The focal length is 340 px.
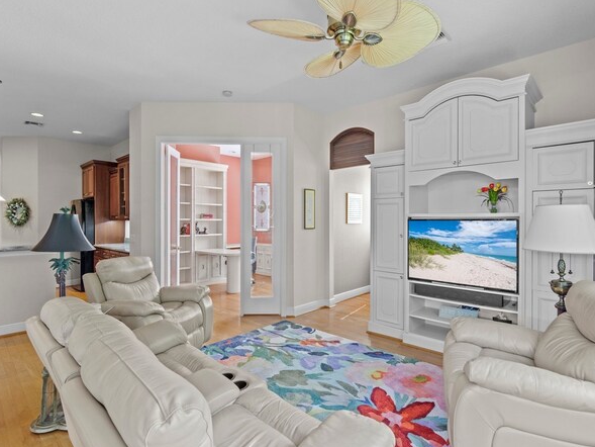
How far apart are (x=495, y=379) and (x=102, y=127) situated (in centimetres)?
651

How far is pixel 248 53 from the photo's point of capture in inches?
130

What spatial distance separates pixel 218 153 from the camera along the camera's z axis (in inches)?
273

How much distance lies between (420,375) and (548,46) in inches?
126

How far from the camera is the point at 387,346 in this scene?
3681 millimetres

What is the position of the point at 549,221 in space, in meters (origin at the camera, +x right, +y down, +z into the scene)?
(1.87, -0.01, 2.56)

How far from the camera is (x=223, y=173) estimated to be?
23.1ft

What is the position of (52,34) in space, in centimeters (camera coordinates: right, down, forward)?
(-211, -162, 293)

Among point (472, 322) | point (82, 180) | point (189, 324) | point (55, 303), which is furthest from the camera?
point (82, 180)

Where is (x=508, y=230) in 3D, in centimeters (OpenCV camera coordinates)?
(192, 6, 314)

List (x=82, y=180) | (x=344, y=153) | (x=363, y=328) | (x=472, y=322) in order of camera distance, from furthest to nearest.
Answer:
(x=82, y=180), (x=344, y=153), (x=363, y=328), (x=472, y=322)

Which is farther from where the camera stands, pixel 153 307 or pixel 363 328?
pixel 363 328

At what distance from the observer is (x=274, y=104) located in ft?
15.6

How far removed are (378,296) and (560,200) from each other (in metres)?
2.03

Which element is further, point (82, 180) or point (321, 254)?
point (82, 180)

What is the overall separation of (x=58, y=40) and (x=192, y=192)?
3.56 metres

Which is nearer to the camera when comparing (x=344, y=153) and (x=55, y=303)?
(x=55, y=303)

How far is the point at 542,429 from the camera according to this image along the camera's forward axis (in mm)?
1450

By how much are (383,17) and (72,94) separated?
166 inches

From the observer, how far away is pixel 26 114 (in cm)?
515

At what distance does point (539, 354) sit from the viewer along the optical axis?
2034mm

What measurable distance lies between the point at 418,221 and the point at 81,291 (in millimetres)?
6089

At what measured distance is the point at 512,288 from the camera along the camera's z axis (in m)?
3.11
